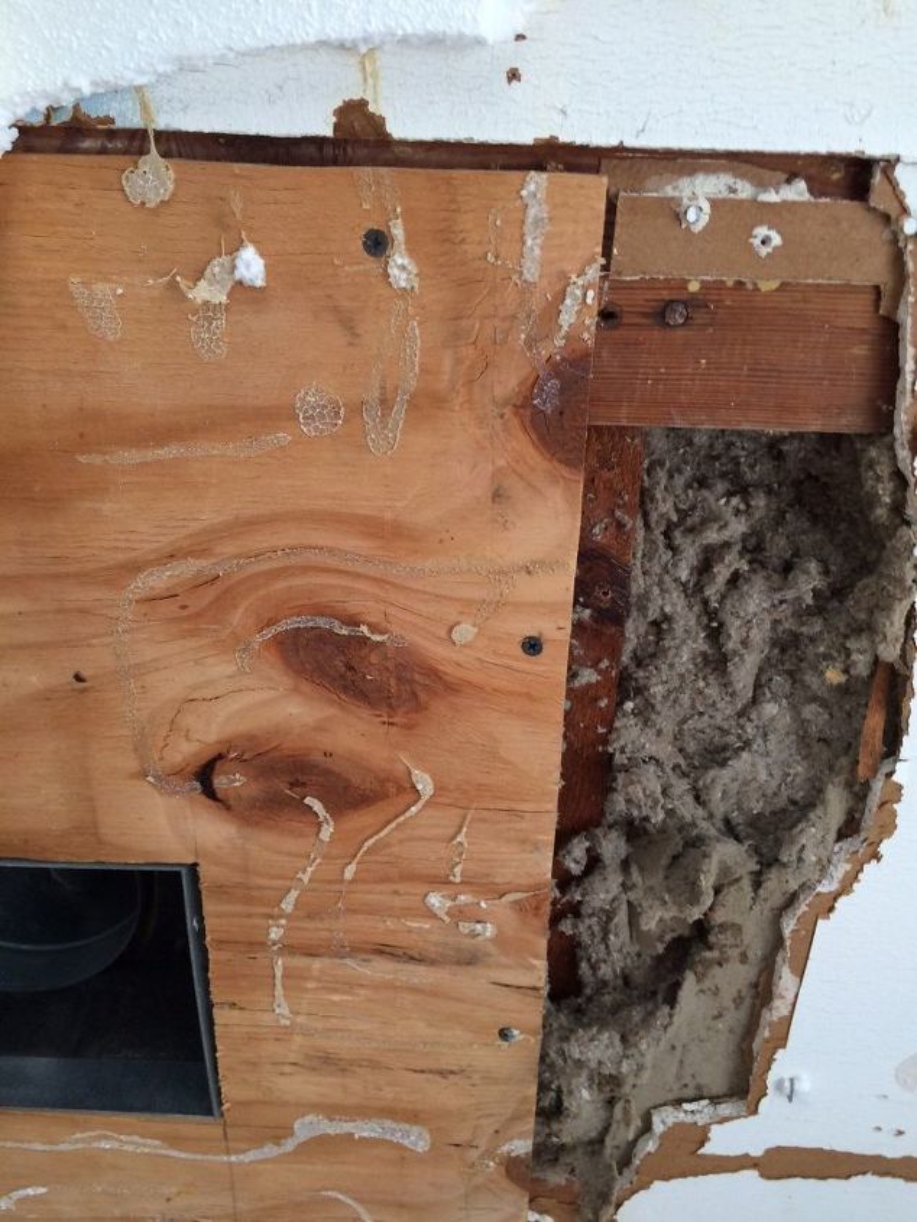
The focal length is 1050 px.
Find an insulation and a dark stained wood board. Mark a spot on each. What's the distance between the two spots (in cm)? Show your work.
Insulation: pixel (719, 767), depth ≈ 38.5 cm
Dark stained wood board: pixel (592, 661), depth ≈ 37.1 cm
Gap across the image ≈ 6.2 cm
Depth gap = 38.5 − 37.1 = 1.4 cm
Distance = √(gap across the image² + depth gap²) = √(6.2² + 1.4²) = 6.4 cm
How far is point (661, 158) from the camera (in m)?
0.304
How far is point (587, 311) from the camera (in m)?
0.306
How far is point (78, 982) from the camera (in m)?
0.446
